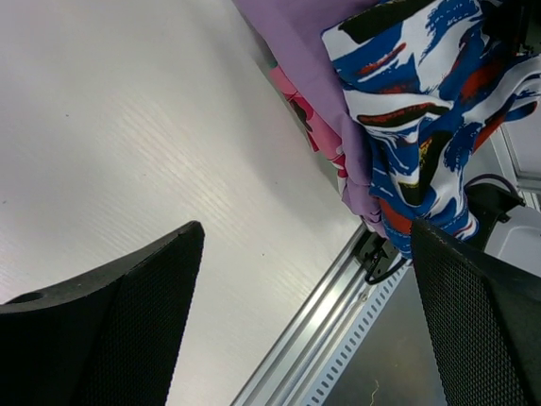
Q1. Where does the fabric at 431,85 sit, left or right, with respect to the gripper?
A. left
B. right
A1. B.

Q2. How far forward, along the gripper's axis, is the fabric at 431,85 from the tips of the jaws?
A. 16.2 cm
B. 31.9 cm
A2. A.

